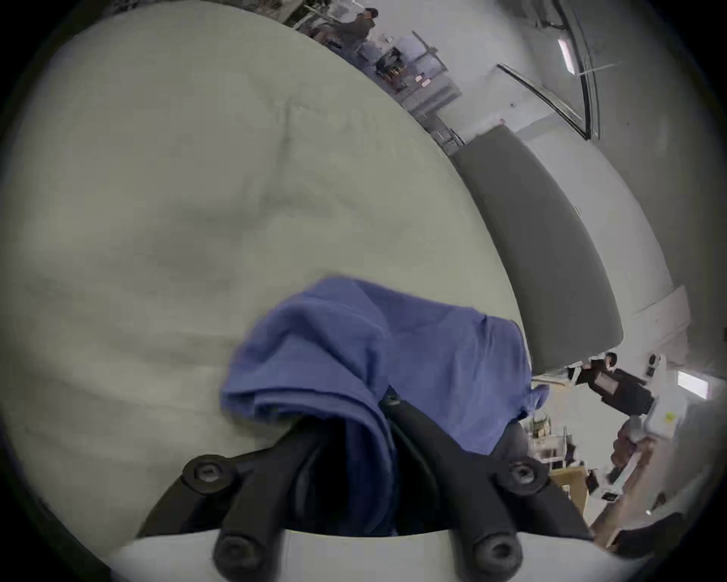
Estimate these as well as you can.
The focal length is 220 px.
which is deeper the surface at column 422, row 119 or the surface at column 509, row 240 The surface at column 422, row 119
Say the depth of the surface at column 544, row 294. 0.748 m
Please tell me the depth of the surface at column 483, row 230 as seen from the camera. 0.889 m
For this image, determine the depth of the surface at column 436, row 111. 4.594 m
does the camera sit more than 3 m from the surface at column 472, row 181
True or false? False
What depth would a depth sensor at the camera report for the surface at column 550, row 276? 0.735 m
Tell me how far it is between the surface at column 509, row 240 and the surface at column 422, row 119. 6.067 m
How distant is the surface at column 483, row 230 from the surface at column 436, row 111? 6.373 m
